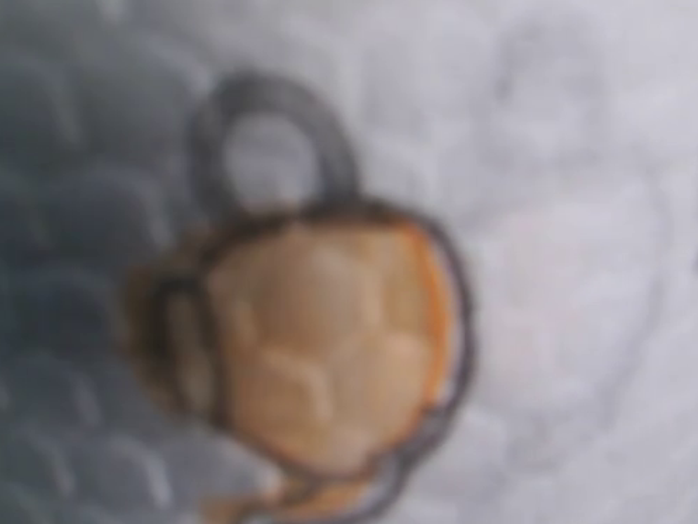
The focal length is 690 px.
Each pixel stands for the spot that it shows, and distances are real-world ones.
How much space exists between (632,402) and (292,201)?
35mm

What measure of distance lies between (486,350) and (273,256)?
19 mm

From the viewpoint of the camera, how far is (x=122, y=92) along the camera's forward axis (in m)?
0.049

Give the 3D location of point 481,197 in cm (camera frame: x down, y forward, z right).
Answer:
(-0.5, 5.2, 1.0)

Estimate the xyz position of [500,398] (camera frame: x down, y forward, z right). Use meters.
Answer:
(0.011, 0.056, 0.012)

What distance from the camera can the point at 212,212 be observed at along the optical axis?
0.052 meters

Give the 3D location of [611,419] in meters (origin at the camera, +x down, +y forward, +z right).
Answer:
(0.014, 0.060, 0.023)

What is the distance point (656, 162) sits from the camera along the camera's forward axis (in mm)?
55

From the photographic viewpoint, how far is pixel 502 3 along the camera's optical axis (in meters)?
0.048

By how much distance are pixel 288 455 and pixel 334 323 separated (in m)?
0.012

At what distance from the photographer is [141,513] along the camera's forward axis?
0.059 m

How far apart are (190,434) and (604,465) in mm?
36

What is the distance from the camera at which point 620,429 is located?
2.38 inches

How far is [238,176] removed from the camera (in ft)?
0.167

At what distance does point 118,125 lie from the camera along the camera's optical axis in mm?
50

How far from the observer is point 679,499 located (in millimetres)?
67
